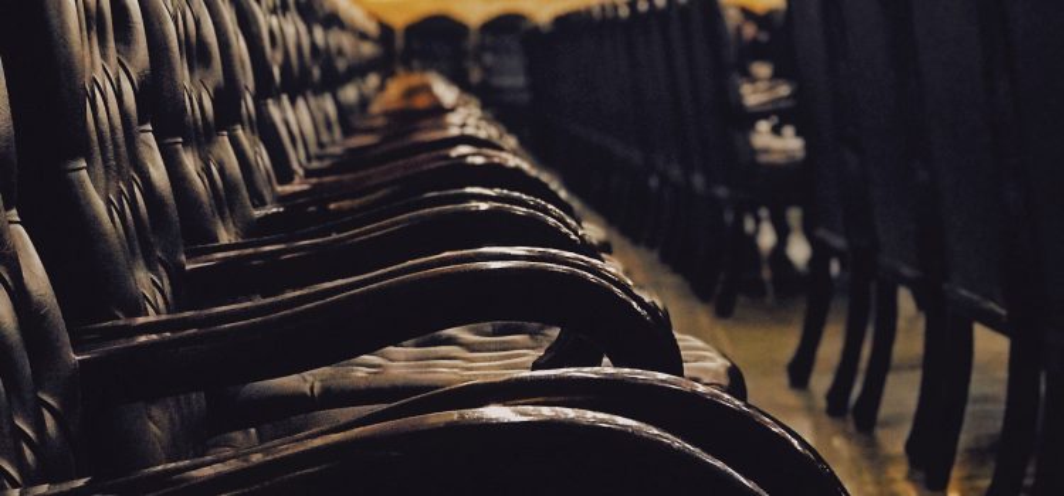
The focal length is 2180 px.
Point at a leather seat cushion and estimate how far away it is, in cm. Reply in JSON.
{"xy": [420, 379], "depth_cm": 196.3}
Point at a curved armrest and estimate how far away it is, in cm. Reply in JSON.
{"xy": [382, 329], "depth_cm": 160.2}
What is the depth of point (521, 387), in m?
1.451
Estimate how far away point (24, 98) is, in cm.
162.1
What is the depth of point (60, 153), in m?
1.627
